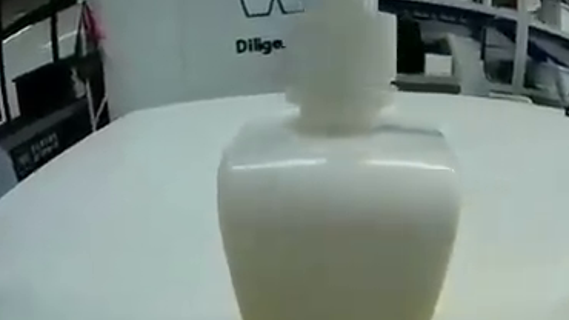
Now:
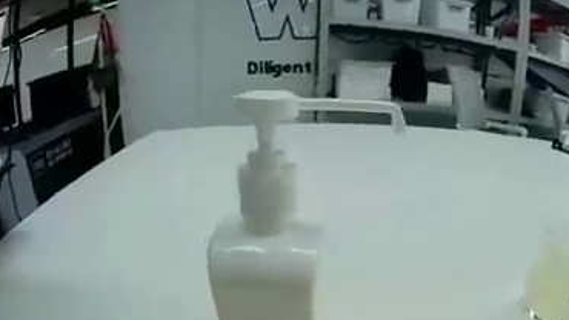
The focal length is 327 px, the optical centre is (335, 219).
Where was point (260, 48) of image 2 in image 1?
[249, 25]
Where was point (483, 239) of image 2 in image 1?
[527, 210]
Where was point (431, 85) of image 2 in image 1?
[428, 56]
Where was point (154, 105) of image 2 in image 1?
[140, 89]
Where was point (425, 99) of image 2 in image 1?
[423, 70]
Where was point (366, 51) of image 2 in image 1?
hidden
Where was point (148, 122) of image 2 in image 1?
[134, 105]
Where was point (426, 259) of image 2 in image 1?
[465, 238]
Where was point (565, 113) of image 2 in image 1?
[568, 85]
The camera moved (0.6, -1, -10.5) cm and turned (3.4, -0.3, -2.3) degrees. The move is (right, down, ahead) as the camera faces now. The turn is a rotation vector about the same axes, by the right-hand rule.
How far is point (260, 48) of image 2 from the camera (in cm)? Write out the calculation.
In image 1: (249, 25)
Lens distortion: too large to triangulate
Estimated depth ≈ 241.6 cm
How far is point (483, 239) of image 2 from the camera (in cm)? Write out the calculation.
In image 1: (527, 210)
Lens distortion: too large to triangulate
Estimated depth ≈ 41.0 cm
